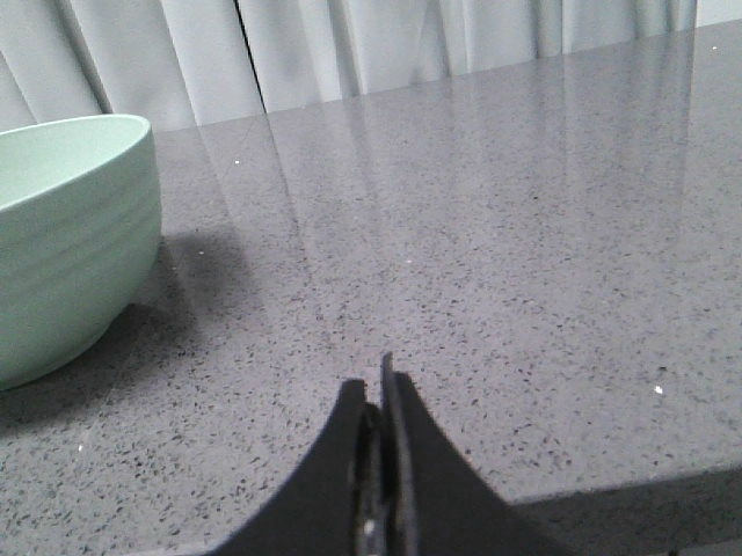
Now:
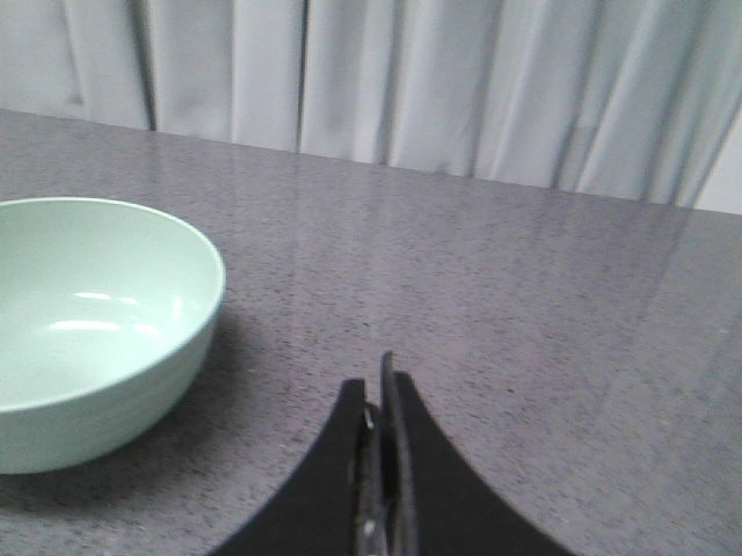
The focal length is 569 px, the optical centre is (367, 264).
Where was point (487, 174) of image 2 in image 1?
[465, 67]
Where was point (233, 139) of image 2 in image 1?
[197, 122]
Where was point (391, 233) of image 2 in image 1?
[372, 134]
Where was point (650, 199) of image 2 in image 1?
[647, 34]
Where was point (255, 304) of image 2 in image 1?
[234, 219]
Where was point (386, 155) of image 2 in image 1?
[355, 85]
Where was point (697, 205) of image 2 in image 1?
[697, 22]
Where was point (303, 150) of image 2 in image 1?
[269, 108]
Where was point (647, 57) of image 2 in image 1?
out of view
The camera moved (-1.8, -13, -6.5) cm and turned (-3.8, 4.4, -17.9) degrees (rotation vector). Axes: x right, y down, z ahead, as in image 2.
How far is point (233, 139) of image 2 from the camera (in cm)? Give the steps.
Same point in image 1: (197, 122)
Lens distortion: small
With the camera's turn undone = (197, 122) rotated by (3.8, -4.4, 17.9) degrees = (205, 23)
Parallax in y = 23 - 139 = -116 px
Pixels from centre = 23 - 264 = -241 px
Depth = (focal length * move down - pixels from centre * move ahead) / parallax = (569 * (-13) - (-241) * (-6.5)) / (-116) = (-7397 - 1566.5) / (-116) = -8963.5 / (-116) = 77.3 cm
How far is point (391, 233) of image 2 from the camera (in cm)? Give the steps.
Same point in image 1: (372, 134)
Lens distortion: small
With the camera's turn undone = (372, 134) rotated by (3.8, -4.4, 17.9) degrees = (375, 95)
Parallax in y = 95 - 233 = -138 px
Pixels from centre = 95 - 264 = -169 px
Depth = (focal length * move down - pixels from centre * move ahead) / parallax = (569 * (-13) - (-169) * (-6.5)) / (-138) = (-7397 - 1098.5) / (-138) = -8495.5 / (-138) = 61.6 cm
